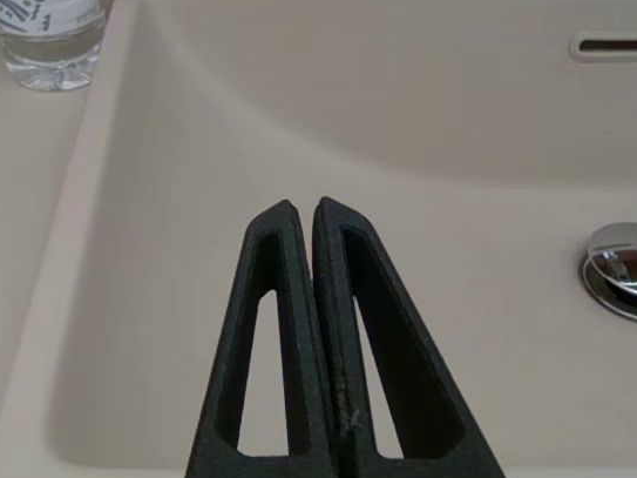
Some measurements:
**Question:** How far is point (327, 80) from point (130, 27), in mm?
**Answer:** 127

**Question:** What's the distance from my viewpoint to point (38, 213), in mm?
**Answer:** 361

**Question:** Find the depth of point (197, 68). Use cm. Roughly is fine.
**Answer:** 45

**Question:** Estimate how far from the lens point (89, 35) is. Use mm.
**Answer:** 437

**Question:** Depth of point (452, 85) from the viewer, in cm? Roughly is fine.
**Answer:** 48

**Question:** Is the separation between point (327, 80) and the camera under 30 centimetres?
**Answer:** No.

